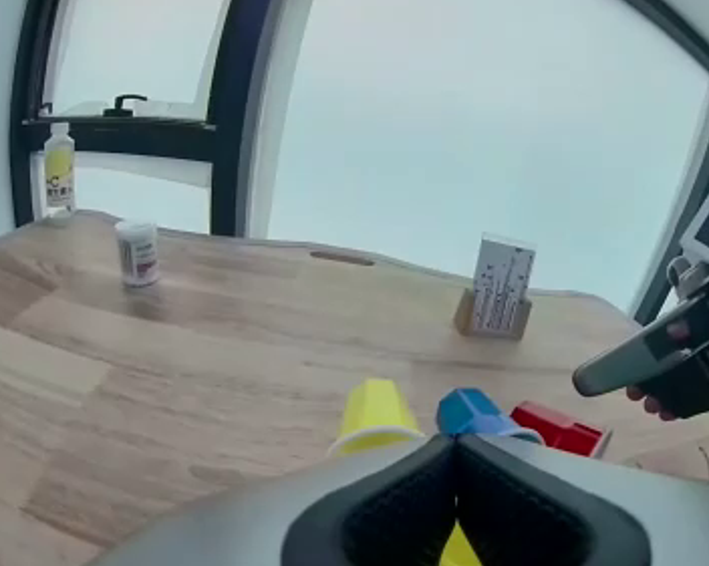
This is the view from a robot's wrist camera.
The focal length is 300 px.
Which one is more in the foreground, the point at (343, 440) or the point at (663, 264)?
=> The point at (343, 440).
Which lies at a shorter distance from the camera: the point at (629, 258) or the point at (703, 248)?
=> The point at (703, 248).
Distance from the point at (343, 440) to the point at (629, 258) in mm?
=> Roughly 1358 millimetres.
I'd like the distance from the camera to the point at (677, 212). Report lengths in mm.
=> Roughly 781 millimetres.
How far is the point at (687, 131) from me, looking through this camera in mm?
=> Roughly 662 millimetres.
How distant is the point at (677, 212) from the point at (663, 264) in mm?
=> Roughly 240 millimetres.
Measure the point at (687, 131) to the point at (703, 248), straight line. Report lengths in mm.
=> Roughly 1347 millimetres.
